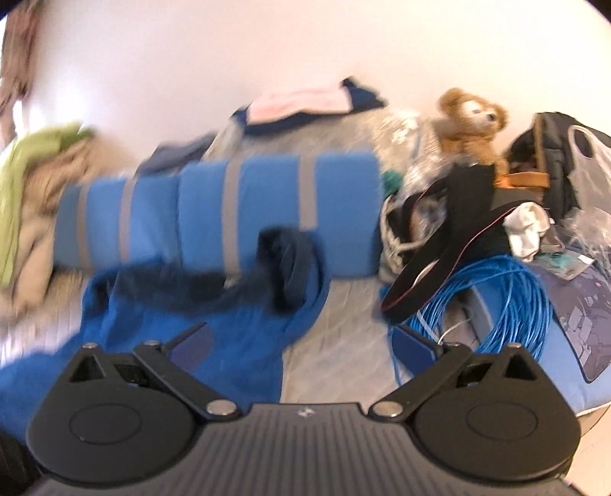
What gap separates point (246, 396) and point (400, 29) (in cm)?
125.1

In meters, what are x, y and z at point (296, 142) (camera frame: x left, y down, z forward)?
(0.024, -0.361, 0.845)

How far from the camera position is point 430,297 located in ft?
1.901

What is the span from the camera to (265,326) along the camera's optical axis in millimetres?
625

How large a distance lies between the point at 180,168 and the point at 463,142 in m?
0.979

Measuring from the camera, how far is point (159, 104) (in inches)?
39.37

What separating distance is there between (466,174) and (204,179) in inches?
29.26

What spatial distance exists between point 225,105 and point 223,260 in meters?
0.640

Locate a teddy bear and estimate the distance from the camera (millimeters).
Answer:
[474, 122], 740 millimeters

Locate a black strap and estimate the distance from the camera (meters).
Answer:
[439,267], 0.587 meters

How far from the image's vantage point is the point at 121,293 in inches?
25.43

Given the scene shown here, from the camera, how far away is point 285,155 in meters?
0.816

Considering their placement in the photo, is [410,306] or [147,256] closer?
[410,306]

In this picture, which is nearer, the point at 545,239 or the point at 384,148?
the point at 545,239

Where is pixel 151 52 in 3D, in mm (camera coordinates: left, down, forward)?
(682, -916, 884)

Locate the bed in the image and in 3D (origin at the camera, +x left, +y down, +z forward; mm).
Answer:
[344, 343], at (-84, 183, 587)

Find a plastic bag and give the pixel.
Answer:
(590, 172)

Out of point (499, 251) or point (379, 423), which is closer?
point (379, 423)

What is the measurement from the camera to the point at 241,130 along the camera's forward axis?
84.4 centimetres

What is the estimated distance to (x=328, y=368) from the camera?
530 mm

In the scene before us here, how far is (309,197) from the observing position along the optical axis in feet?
2.517
